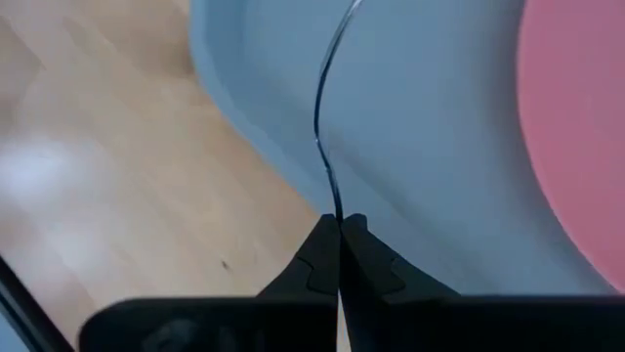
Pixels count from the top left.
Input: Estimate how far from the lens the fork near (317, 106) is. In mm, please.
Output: 172 millimeters
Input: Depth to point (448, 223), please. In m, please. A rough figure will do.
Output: 0.16 meters
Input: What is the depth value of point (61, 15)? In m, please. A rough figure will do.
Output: 0.22 meters
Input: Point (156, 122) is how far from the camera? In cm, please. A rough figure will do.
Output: 20 centimeters
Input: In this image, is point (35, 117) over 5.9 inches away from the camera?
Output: yes
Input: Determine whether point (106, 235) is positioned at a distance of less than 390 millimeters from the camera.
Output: yes
